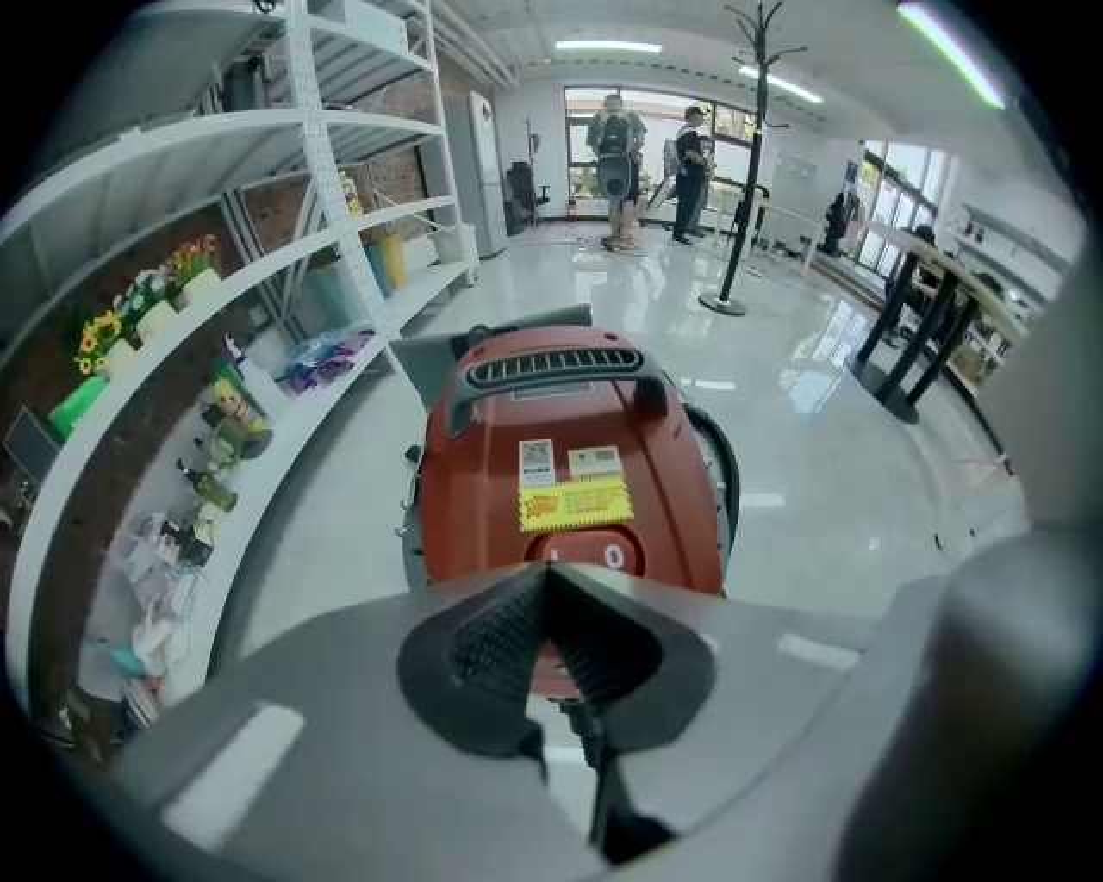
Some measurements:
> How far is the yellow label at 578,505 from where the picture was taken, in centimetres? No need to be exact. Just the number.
14
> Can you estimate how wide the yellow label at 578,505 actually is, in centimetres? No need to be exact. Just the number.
2
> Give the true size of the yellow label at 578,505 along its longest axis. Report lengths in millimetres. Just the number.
59
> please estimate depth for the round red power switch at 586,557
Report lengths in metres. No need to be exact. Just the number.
0.13
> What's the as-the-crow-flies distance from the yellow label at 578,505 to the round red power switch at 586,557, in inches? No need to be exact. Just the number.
1
